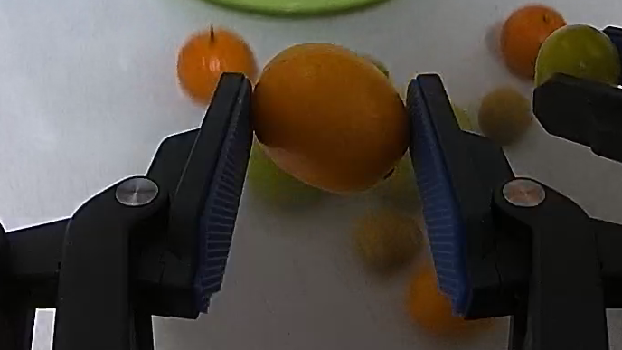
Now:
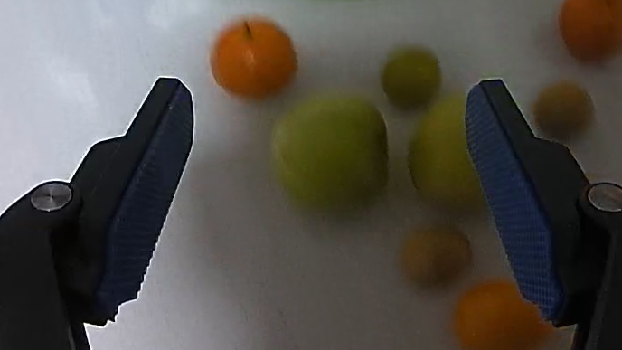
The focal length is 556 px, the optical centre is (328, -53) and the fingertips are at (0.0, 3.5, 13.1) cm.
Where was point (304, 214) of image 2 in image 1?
[261, 206]
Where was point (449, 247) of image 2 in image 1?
[402, 234]
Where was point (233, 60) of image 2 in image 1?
[199, 67]
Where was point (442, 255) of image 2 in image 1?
[395, 241]
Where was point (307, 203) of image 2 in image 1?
[264, 195]
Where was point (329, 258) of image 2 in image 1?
[287, 246]
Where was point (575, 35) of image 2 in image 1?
[515, 51]
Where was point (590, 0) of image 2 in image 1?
[530, 19]
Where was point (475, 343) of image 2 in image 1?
[428, 318]
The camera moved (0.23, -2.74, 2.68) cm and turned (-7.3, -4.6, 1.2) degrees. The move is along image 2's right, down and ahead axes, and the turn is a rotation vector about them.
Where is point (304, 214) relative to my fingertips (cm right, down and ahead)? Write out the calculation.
In image 1: (261, 206)
Lens distortion: large, but it mostly cancels out here
Corrected for the turn = (261, 206) rotated by (7.3, 4.6, -1.2) degrees = (313, 124)
Disparity in y = 124 - 214 = -90 px
Pixels from centre = 124 - (-53) = 177 px
Depth = (focal length × move down - pixels from centre × move ahead) / disparity = (556 × (-2.74) - 177 × 2.68) / (-90) = (-1523.44 - 474.36) / (-90) = -1997.8 / (-90) = 22.2 cm
Right of the camera ≈ -1.1 cm
Down from the camera ≈ 11.7 cm
From the fingertips = (right, down, depth) - fingertips = (-1.1, 11.7, 22.2) - (0.0, 3.5, 13.1) = (-1.1, 8.2, 9.1) cm
Between the fingers? no
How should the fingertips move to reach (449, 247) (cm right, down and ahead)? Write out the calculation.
In image 1: (402, 234)
Lens distortion: too large to triangulate
Depth by eye ≈ 18.7 cm
Right of the camera ≈ 4.6 cm
Down from the camera ≈ 11.5 cm
From the fingertips = (right, down, depth) - fingertips = (4.6, 11.5, 18.7) - (0.0, 3.5, 13.1) = (4.6, 8.0, 5.6) cm
Between the fingers? no
